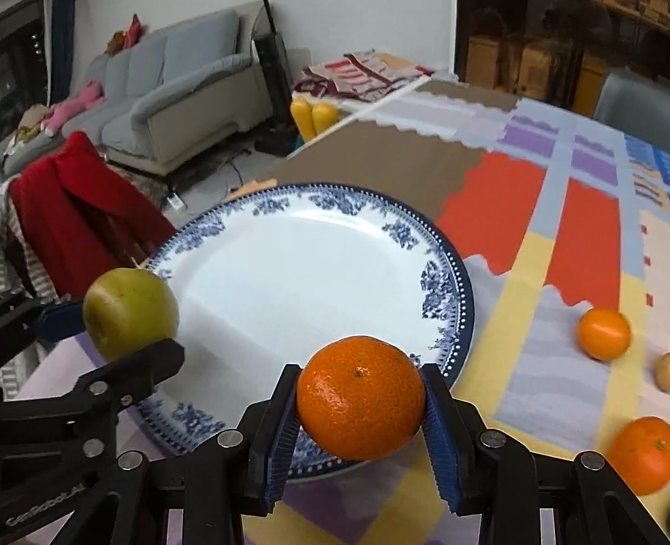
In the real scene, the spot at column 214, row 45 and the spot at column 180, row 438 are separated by 84.8 inches, point to point.
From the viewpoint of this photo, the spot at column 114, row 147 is 69.2 inches away.
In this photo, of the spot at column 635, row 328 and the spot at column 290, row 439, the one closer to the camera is the spot at column 290, row 439.
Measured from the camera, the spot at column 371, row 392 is 3.5 inches away.
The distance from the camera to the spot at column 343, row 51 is 59.5 inches.
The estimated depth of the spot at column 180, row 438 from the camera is 5.6 inches.
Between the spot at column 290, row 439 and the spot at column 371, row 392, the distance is 1.0 inches.
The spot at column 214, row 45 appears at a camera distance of 64.5 inches.
